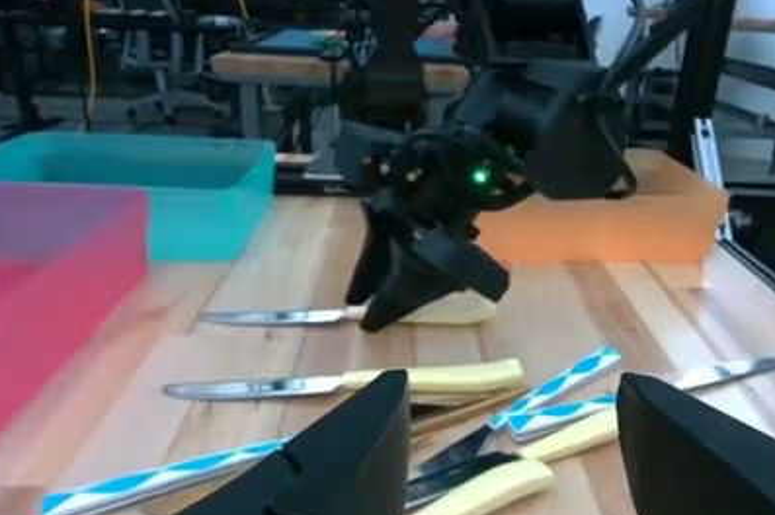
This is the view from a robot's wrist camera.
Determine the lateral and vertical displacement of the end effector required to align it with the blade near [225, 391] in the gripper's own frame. 5.8 inches left, 5.0 inches down.
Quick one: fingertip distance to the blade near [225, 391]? 11.9 inches.
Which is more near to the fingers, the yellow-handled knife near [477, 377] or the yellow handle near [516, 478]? The yellow handle.
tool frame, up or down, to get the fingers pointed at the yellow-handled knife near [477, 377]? Down.
